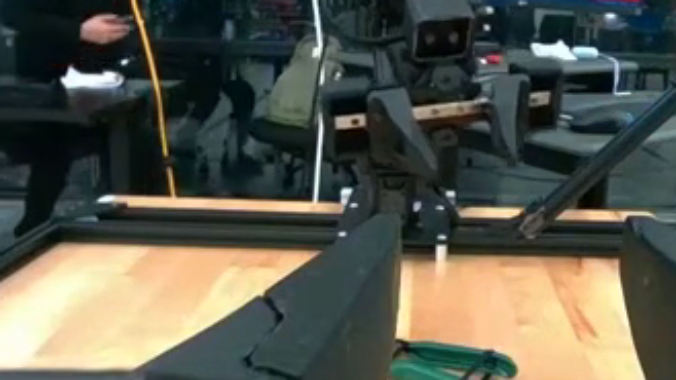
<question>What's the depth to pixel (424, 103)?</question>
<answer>497mm</answer>
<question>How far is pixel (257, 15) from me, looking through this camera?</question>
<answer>3557mm</answer>
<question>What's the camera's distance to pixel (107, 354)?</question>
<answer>549mm</answer>
